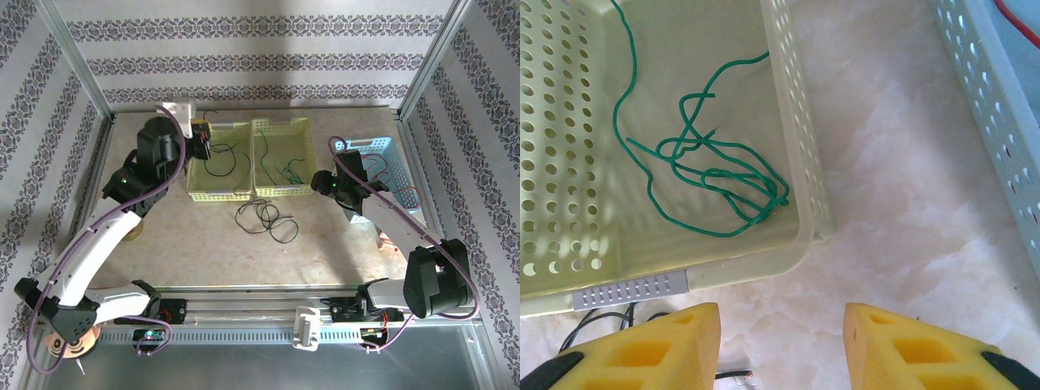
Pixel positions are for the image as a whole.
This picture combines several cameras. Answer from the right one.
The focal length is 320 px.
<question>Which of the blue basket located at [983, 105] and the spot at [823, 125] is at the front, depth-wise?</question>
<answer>the blue basket located at [983, 105]</answer>
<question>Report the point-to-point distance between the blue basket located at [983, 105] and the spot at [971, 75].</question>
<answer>about 1.7 centimeters</answer>
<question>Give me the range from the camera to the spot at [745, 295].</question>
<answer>about 22.6 centimeters</answer>
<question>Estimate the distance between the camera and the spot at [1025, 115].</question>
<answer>about 10.7 centimeters</answer>
